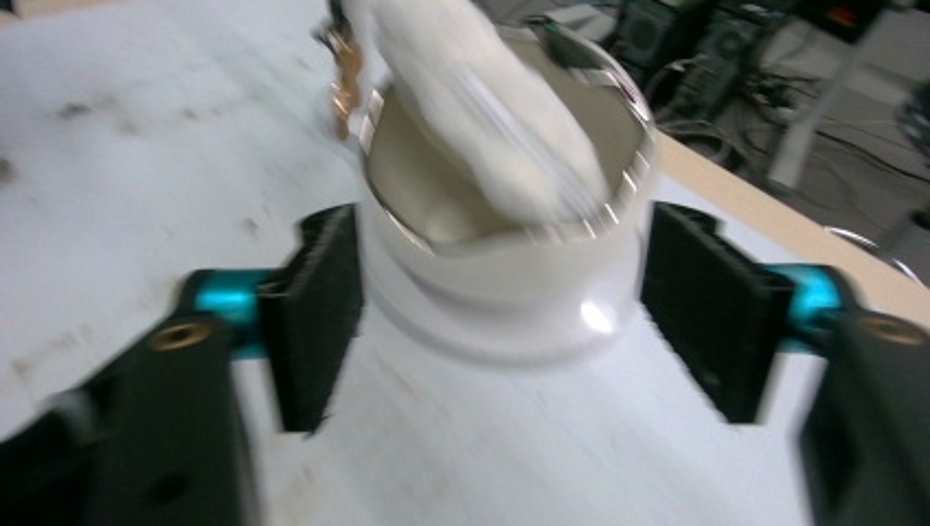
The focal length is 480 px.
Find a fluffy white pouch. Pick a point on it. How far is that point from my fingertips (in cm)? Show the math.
Where the fingertips would meet: at (502, 290), depth ≈ 11.2 cm
Fluffy white pouch: at (492, 110), depth ≈ 15.6 cm
Ahead = object depth - fingertip depth = 15.6 - 11.2 = 4.4 cm
Right of the fingertips ≈ 0.0 cm
Down from the fingertips ≈ -5.6 cm
Distance = sqrt(ahead^2 + right^2 + down^2) = sqrt(4.4^2 + 0.0^2 + (-5.6)^2) = 7.1 cm
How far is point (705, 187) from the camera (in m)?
0.34
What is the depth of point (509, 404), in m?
0.22
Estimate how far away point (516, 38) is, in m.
0.22
